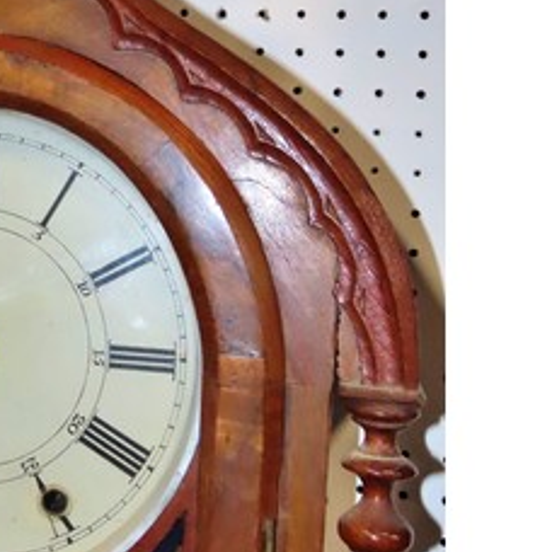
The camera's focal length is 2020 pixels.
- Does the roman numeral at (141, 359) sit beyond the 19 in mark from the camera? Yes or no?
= Yes.
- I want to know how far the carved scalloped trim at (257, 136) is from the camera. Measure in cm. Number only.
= 106.6
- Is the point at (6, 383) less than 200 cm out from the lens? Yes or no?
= Yes.
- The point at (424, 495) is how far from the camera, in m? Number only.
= 1.288
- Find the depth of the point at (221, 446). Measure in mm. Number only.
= 1051
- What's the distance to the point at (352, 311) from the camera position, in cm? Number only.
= 105.0
